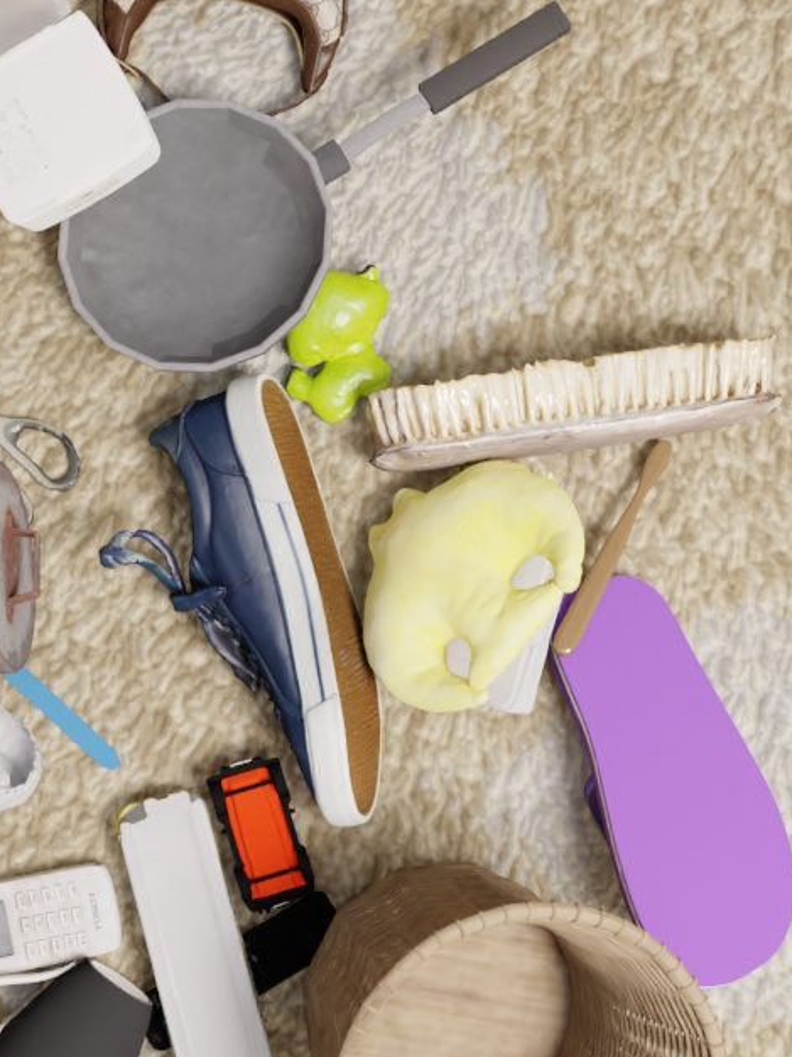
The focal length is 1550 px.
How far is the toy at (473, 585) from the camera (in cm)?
97.7
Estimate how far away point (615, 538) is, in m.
1.01
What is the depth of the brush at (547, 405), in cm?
100.1
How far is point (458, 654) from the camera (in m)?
1.00
